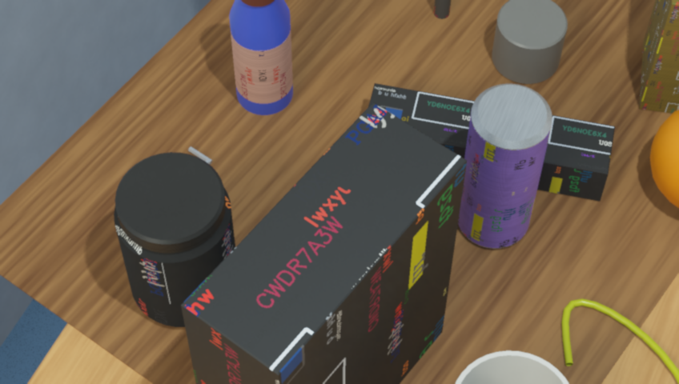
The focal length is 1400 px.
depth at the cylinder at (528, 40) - 105.9 cm
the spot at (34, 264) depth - 100.5 cm
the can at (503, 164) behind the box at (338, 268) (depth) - 16.1 cm
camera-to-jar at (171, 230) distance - 88.6 cm
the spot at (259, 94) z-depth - 105.5 cm
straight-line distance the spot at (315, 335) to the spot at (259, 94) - 35.3 cm
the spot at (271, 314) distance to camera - 74.2 cm
